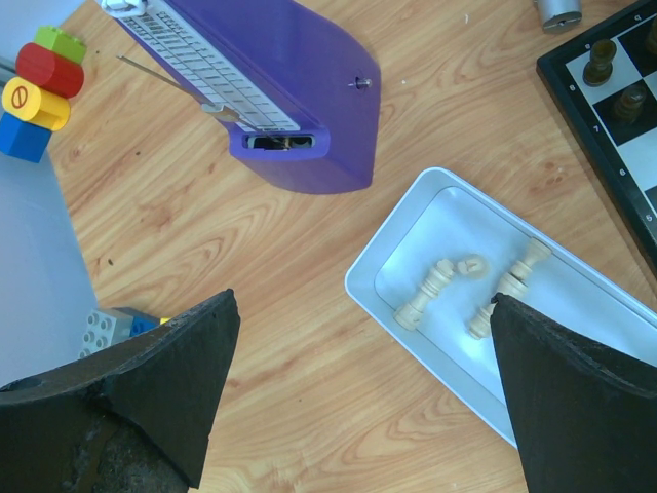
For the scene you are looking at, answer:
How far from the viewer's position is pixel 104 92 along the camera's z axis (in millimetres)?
483

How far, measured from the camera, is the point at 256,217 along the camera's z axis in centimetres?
38.7

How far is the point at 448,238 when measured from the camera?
311mm

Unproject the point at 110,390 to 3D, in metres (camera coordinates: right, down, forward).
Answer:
(-0.037, 0.024, 0.078)

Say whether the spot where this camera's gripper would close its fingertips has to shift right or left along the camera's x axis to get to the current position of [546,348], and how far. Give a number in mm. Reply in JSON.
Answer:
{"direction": "right", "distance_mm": 39}

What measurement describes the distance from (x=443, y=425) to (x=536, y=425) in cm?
21.4

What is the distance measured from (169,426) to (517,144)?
0.281 m

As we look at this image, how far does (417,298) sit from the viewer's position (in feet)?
0.984

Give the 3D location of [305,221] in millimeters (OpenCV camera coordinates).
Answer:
(-18, -20, 366)

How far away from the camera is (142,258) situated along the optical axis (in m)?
0.439

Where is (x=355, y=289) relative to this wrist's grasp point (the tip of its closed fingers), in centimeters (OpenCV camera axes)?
(0.6, 0.9, 14.7)

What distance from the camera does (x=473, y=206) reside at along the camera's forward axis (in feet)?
0.997

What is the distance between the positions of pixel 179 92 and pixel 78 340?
0.878ft

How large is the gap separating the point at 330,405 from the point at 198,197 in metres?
0.218

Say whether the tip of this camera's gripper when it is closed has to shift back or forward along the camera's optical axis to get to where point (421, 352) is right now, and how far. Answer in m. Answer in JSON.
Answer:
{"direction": "forward", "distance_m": 0.127}

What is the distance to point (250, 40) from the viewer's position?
0.227 metres

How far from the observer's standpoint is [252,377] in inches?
14.69

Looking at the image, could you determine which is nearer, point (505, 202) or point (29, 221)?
point (505, 202)

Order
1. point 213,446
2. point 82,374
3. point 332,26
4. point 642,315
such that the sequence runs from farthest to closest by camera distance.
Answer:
1. point 213,446
2. point 332,26
3. point 642,315
4. point 82,374

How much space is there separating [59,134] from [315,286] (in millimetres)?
355

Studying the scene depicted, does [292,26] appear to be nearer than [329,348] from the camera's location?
Yes

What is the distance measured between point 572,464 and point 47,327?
49.0 cm

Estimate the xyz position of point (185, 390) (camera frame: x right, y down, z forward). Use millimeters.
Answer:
(-34, 35, 109)

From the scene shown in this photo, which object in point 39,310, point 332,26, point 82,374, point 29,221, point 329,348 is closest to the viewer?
point 82,374

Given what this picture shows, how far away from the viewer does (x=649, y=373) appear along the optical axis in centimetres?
7.9

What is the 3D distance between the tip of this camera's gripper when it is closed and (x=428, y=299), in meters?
0.162
